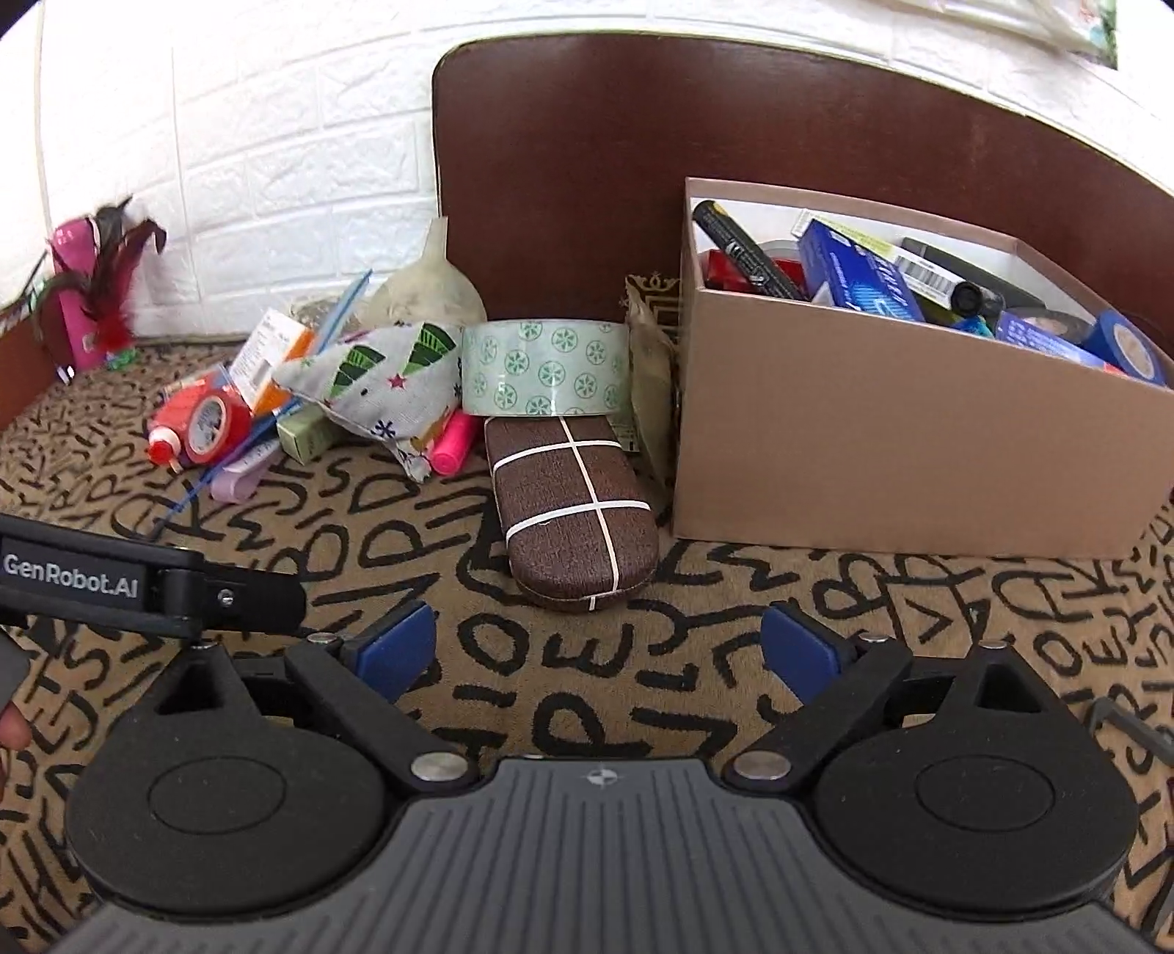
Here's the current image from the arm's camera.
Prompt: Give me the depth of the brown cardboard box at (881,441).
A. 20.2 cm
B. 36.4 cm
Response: A

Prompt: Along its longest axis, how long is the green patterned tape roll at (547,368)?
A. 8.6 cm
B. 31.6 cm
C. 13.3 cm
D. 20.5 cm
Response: A

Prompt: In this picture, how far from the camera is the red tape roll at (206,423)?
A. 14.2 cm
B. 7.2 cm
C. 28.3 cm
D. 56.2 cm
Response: C

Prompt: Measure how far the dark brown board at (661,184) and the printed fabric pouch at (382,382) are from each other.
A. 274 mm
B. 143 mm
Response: A

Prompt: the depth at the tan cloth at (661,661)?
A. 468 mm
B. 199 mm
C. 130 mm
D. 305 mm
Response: B

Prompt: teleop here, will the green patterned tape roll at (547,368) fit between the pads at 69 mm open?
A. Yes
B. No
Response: A

